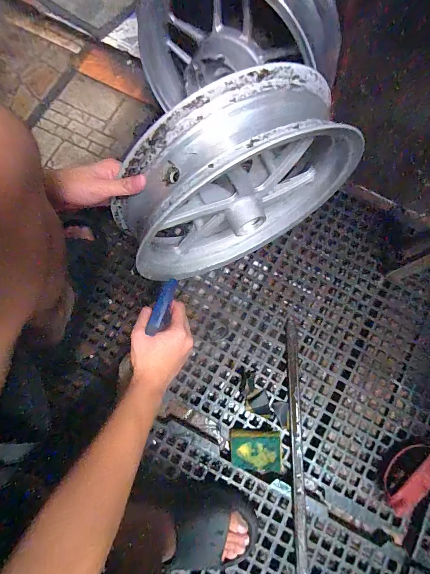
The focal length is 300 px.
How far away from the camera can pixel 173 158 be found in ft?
1.151

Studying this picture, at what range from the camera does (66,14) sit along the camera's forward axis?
84.7cm

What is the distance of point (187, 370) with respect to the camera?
635mm

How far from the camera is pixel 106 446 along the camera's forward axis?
341mm

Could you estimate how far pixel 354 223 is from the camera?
27.72 inches

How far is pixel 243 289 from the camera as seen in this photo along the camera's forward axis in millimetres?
680

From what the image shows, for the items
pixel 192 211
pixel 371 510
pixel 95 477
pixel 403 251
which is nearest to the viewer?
pixel 95 477

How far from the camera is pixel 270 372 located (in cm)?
63.5

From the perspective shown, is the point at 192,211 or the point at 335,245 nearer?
the point at 192,211

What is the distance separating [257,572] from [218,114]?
0.759 metres

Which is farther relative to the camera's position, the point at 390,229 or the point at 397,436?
the point at 390,229

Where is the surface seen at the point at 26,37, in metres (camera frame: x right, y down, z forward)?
(-0.549, -0.728, 0.874)

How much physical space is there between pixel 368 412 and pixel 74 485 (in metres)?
0.569

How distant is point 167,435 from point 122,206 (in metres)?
0.454

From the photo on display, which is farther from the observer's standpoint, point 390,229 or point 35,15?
point 35,15

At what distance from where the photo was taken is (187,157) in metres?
0.350

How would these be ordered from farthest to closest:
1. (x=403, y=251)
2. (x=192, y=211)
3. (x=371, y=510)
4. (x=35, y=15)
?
(x=35, y=15)
(x=403, y=251)
(x=371, y=510)
(x=192, y=211)

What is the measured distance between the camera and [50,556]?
0.860ft

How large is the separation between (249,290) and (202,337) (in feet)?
0.487

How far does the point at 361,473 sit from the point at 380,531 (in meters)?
0.103

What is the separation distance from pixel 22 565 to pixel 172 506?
354 mm

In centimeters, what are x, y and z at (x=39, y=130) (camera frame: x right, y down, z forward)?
(-46.1, -40.9, 78.6)

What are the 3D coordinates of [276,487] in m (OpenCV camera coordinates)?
(0.122, 0.402, 0.601)
